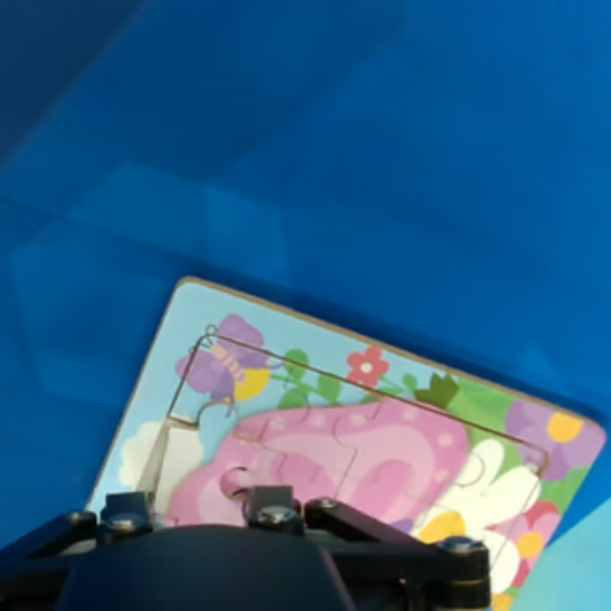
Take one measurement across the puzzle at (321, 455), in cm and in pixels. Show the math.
True span ≈ 14.9 cm
Endpoints: (136, 389), (551, 537)
Span in the image = √((551 - 136)² + (537 - 389)²) = 441 px
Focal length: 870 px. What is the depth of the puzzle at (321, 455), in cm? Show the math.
Distance from the camera = focal length · true span / span in the image = 870 · 14.9 / 441 = 29.4 cm
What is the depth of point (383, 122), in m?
0.249
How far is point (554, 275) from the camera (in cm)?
26.7
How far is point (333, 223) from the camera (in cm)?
25.8
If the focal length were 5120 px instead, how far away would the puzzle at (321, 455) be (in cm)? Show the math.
Distance from the camera = focal length · true span / span in the image = 5120 · 14.9 / 441 = 173.0 cm
